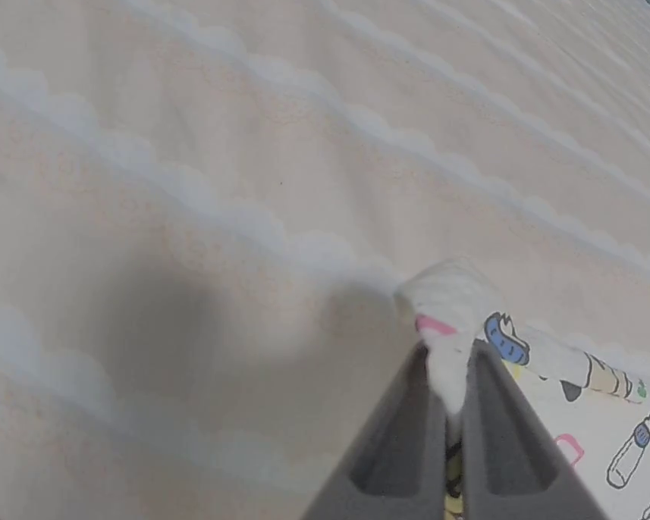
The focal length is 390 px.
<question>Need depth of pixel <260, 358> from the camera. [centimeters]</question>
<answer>around 14.2 cm</answer>
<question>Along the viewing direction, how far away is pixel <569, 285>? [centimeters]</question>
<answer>around 19.3 cm</answer>
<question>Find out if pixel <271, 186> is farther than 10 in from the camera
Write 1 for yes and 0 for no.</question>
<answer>0</answer>
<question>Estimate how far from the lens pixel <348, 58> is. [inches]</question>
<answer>around 8.0 in</answer>
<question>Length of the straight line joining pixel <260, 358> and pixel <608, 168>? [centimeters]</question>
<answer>around 28.1 cm</answer>
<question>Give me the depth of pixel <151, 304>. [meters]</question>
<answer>around 0.138 m</answer>
